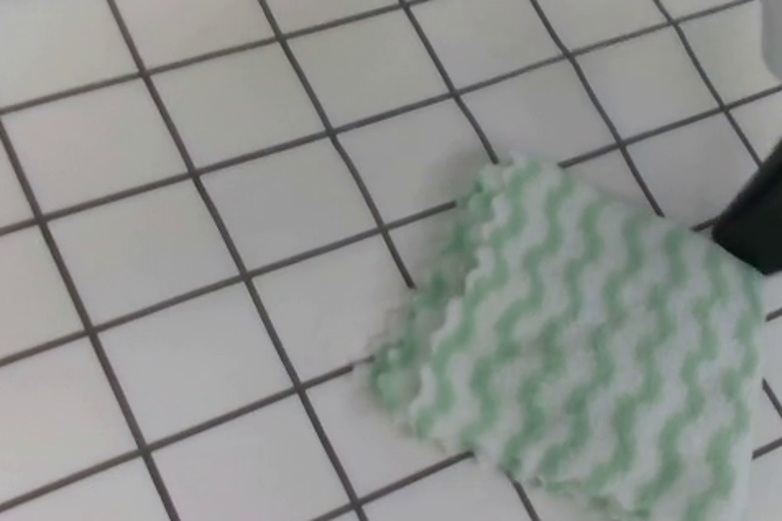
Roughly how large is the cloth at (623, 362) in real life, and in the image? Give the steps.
Actual size: about 11.6 cm
Opposite edges: (431, 276), (752, 420)
Size in the image = sqrt((752 - 431)^2 + (420 - 276)^2) = 352 px
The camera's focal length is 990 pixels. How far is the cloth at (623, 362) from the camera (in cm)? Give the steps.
Depth = focal length * actual size / size in the image = 990 * 11.6 / 352 = 32.6 cm
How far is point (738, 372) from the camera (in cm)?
33.3
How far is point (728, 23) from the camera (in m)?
0.389
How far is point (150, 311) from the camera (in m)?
0.301
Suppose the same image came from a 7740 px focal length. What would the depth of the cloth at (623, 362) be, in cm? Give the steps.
Depth = focal length * actual size / size in the image = 7740 * 11.6 / 352 = 255.1 cm
